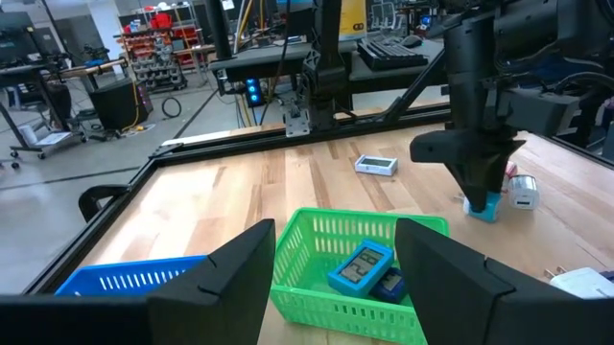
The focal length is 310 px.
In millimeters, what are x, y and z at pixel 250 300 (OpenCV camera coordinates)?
(-14, 31, 76)

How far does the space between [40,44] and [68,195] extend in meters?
1.920

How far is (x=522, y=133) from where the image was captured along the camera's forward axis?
1.815 feet

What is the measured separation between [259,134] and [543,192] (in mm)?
519

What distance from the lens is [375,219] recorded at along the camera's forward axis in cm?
30.9

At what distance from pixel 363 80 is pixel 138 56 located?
4.508 meters

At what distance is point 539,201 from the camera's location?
0.380 meters

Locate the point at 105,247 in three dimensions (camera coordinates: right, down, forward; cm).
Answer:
(-28.0, 9.9, 42.1)

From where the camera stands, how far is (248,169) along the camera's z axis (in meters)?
0.580

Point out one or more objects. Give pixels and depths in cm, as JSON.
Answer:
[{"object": "blue clock", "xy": [360, 268], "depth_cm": 28.3}]

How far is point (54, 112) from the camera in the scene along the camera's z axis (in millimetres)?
3534

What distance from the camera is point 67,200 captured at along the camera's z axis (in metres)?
2.524

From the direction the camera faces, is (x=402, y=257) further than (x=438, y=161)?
No

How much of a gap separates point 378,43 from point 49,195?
304.4cm

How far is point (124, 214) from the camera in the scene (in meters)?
0.493

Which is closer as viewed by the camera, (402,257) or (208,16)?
(402,257)

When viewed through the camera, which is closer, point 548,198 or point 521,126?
point 521,126

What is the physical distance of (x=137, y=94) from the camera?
3.802 m
